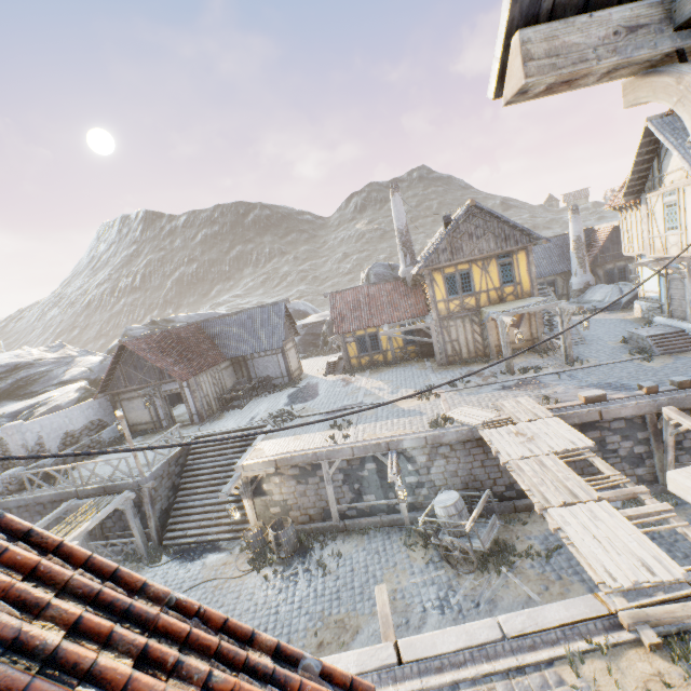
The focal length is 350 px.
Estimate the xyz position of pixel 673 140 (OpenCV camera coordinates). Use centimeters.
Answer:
(1320, -824, 1391)

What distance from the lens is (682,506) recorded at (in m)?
11.3

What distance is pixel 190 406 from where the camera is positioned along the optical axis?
69.0 ft

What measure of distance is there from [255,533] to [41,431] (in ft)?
45.5

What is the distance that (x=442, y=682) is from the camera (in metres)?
5.19

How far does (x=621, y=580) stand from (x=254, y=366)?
23033 mm

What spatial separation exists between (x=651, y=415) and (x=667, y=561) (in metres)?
7.73

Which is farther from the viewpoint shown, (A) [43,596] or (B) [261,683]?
(B) [261,683]

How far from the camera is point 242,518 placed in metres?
15.3

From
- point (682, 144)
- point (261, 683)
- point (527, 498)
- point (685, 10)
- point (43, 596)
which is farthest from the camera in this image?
point (682, 144)

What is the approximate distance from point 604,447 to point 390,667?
10.8 m

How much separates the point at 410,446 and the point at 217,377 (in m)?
15.3

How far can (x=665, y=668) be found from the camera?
190 inches

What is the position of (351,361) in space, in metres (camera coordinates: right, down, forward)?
(0.43, 1.13, 24.97)

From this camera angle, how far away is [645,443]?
11992 millimetres

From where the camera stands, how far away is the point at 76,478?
17.0 metres

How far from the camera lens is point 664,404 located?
458 inches

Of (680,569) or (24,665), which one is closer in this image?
(24,665)

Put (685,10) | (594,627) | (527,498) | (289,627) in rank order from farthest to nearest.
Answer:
(527,498)
(289,627)
(594,627)
(685,10)

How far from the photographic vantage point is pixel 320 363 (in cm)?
3052

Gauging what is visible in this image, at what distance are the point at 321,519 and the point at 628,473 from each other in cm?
1139

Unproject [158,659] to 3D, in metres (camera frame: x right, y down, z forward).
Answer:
(-1.18, 1.97, 2.17)

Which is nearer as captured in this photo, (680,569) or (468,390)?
(680,569)
